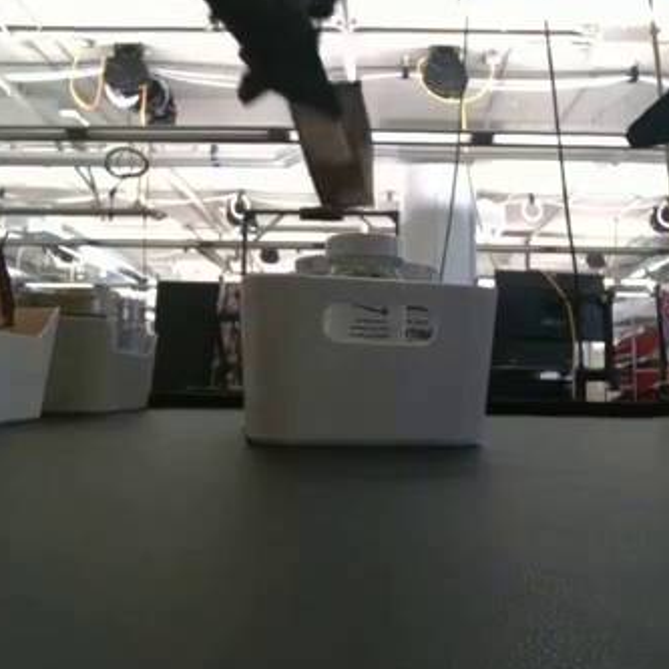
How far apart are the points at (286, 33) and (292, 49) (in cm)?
1.4
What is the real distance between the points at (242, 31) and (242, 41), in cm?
0.9
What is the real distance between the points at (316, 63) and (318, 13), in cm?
7.2
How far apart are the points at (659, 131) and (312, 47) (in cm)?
32.3
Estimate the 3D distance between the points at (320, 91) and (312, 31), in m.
0.051
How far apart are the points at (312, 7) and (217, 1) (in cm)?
9.1
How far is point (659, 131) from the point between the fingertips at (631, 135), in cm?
1.7
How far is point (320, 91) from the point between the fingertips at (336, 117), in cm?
2.8
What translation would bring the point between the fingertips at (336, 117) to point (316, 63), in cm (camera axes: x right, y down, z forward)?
-1.7, -4.3, -2.0
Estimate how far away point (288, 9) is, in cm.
50.8
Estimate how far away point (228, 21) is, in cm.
58.2
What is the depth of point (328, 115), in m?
0.606
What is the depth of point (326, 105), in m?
0.602
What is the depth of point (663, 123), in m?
0.398
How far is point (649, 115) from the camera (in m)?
0.402
